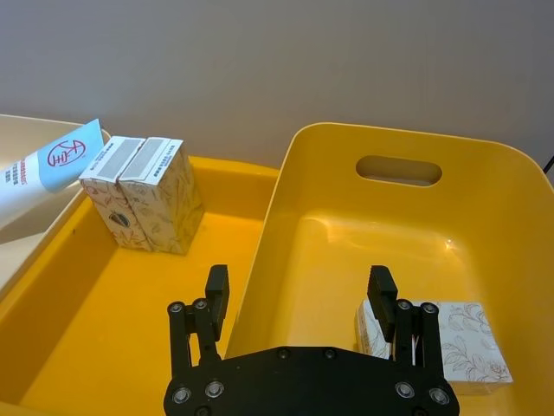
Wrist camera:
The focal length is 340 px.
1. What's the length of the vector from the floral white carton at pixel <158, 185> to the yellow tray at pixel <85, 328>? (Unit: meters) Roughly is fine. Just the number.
0.14
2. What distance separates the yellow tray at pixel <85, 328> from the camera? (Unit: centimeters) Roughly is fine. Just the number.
29
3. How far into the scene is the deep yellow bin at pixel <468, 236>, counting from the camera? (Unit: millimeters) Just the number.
345
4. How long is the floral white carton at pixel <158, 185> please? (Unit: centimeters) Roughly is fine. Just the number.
11
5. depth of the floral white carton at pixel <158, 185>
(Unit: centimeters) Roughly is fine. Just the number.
27
